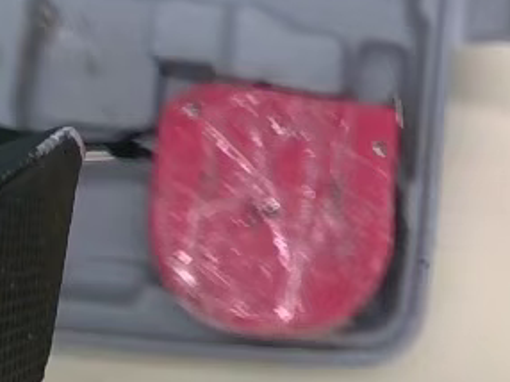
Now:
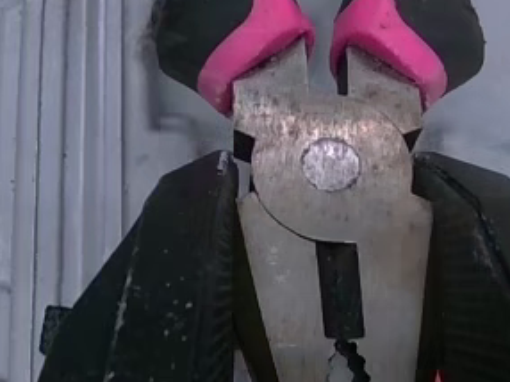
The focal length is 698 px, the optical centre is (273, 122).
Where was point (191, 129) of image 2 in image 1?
out of view
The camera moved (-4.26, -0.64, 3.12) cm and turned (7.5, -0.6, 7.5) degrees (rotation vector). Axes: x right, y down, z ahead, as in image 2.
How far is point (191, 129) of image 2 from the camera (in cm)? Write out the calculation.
Same point in image 1: out of view, so can't triangulate
Depth: about 13.9 cm
